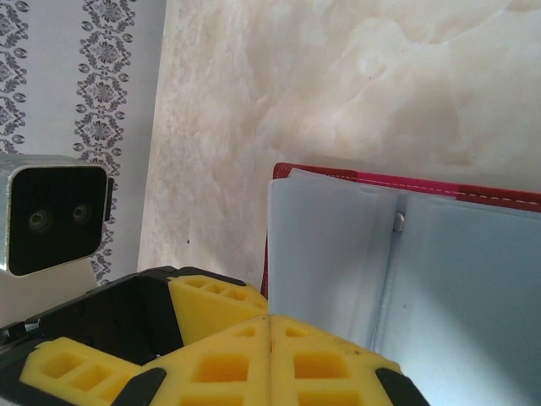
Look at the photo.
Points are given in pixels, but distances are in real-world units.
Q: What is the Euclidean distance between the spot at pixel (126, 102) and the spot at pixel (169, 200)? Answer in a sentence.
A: Between the spot at pixel (126, 102) and the spot at pixel (169, 200), the distance is 23.9cm.
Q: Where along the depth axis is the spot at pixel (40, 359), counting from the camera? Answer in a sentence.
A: The photo places the spot at pixel (40, 359) at a depth of 10.1cm.
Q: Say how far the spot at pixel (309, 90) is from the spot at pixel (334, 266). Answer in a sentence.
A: The spot at pixel (309, 90) and the spot at pixel (334, 266) sit about 9.2cm from each other.
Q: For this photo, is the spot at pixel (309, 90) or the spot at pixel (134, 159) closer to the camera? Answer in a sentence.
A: The nearer to the camera, of the spot at pixel (309, 90) and the spot at pixel (134, 159), is the spot at pixel (309, 90).
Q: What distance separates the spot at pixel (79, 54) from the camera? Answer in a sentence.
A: In this image, the depth of the spot at pixel (79, 54) is roughly 49.2cm.
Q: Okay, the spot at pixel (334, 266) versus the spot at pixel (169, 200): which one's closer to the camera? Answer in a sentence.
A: Depth-wise, of the spot at pixel (334, 266) and the spot at pixel (169, 200), the nearer is the spot at pixel (334, 266).
